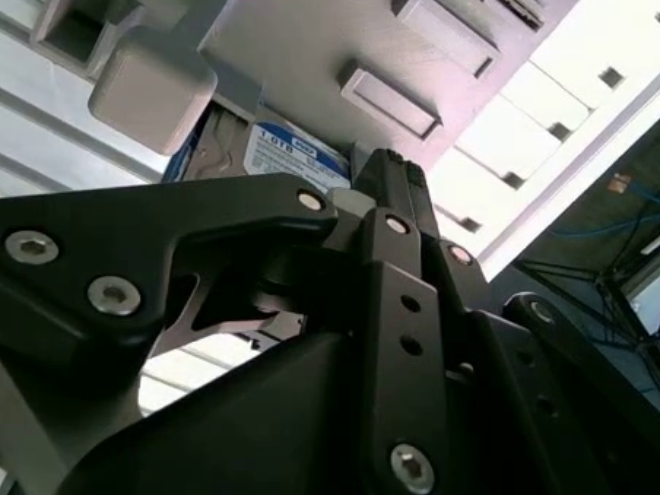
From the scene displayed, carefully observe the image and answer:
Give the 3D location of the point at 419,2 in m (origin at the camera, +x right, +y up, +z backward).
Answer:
(0.043, 0.117, -0.270)

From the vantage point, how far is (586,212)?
132.1 cm

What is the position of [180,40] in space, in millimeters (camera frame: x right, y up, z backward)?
(-45, 62, -172)

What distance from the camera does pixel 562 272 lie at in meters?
1.371

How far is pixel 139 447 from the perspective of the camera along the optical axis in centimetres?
6.2

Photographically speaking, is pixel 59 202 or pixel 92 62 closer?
pixel 59 202

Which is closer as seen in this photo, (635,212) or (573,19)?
(573,19)

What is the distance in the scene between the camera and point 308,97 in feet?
1.010

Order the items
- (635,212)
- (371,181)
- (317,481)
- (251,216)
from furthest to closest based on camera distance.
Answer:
(635,212), (371,181), (251,216), (317,481)

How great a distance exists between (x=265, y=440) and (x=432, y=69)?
0.264m

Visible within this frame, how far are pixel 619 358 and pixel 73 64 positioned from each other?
1.661 m

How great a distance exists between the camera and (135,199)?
0.094 meters

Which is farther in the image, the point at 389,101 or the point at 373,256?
the point at 389,101

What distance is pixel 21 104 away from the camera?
1.043 ft

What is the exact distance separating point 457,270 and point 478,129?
0.230 meters

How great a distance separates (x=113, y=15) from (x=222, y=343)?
24.0 centimetres

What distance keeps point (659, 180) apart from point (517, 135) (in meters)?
1.135

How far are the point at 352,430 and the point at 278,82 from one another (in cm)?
25.8

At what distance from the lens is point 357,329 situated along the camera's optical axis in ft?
0.299

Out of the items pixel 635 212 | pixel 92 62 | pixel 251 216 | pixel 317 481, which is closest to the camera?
pixel 317 481

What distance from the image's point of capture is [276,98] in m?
0.309

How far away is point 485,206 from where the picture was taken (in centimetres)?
36.0

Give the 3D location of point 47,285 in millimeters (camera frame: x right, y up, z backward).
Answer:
(-35, -5, -73)
